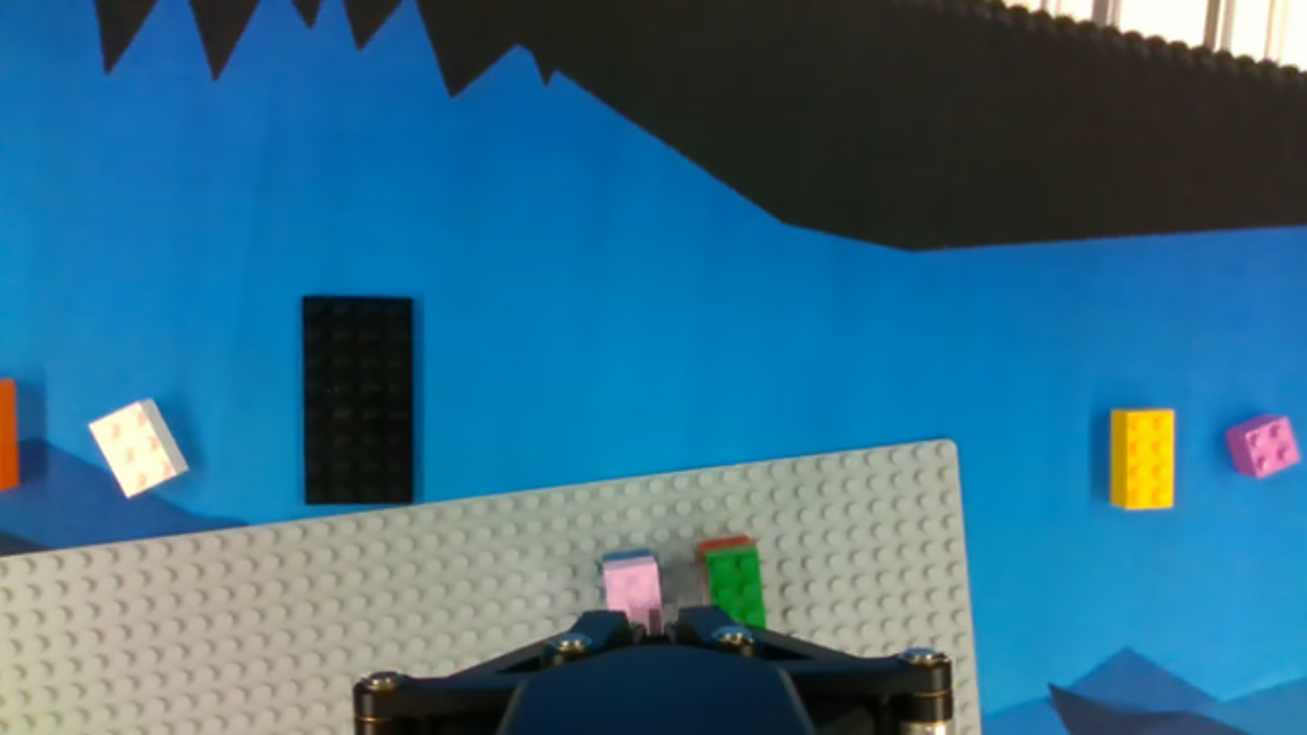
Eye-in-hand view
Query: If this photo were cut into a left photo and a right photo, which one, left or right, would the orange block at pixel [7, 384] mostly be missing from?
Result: right
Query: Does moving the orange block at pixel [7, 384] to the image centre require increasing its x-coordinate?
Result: yes
